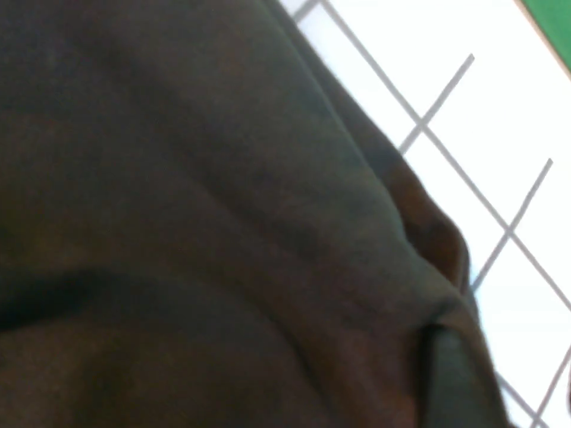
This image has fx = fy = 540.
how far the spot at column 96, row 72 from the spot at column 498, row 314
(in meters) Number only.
0.126

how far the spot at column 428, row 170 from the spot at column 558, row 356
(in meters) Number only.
0.075

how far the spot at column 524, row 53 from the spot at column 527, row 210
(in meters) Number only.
0.052

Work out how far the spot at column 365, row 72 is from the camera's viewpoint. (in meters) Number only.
0.147

